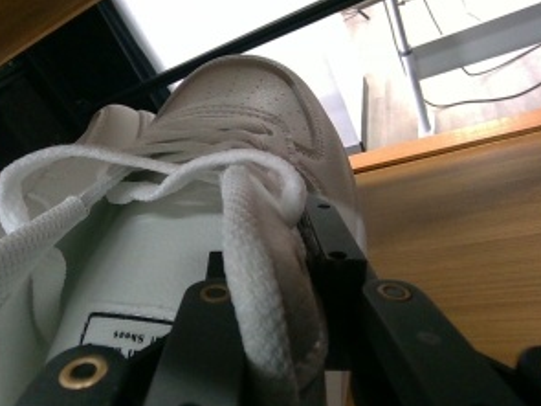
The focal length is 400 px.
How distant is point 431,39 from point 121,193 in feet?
5.83

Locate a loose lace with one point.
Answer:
(134, 182)

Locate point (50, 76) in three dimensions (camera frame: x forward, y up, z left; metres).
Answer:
(1.363, 0.449, 0.780)

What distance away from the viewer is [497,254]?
0.19m

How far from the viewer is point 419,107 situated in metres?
1.73

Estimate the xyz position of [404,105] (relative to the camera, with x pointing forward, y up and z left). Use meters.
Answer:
(2.047, 0.489, -0.669)

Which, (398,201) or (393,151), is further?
(393,151)

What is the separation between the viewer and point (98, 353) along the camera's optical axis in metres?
0.06

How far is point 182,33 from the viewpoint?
155.7cm

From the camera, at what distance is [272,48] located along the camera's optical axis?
5.348ft

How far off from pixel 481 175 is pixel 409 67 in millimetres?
1544

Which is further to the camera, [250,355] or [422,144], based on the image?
[422,144]

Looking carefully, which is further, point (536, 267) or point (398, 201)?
point (398, 201)

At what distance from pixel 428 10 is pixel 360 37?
1637 millimetres

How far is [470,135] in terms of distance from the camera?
26.5 centimetres

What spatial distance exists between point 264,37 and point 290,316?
3.612ft

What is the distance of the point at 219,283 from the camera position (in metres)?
0.08

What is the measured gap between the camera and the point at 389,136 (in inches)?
73.95
